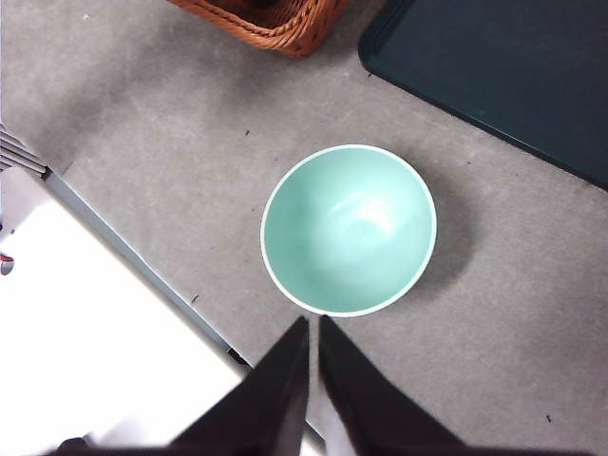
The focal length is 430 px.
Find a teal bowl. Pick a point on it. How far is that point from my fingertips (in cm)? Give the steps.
Where the fingertips would meet: at (314, 329), depth: about 12.3 cm
Teal bowl: at (349, 228), depth: about 32.8 cm
Ahead = object depth - fingertip depth = 32.8 - 12.3 = 20.5 cm
Right of the fingertips: about 2.8 cm
Down from the fingertips: about -2.8 cm
Total distance = sqrt(ahead^2 + right^2 + down^2) = sqrt(20.5^2 + 2.8^2 + (-2.8)^2) = 20.9 cm
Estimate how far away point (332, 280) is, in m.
0.31
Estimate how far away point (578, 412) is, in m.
0.26
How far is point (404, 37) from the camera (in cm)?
37.2
